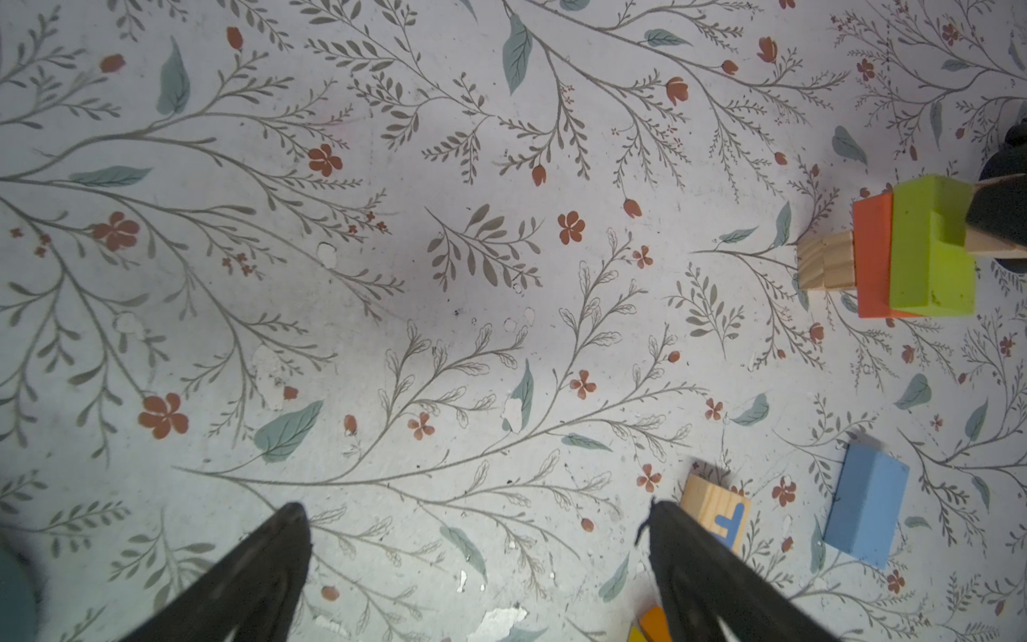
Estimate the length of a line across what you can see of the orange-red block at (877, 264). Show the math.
Actual span ≈ 6.0 cm
Edges: (863, 200), (890, 317)
Apparent span = √((890 − 863)² + (317 − 200)²) = 120 px
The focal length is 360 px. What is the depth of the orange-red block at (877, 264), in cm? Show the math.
Distance = focal length × actual span ÷ apparent span = 360 × 6.0 ÷ 120 = 18.0 cm
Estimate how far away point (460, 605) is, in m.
0.178
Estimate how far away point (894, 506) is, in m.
0.216
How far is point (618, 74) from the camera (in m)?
0.207
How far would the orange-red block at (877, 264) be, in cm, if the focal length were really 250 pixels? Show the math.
Distance = focal length × actual span ÷ apparent span = 250 × 6.0 ÷ 120 = 12.5 cm
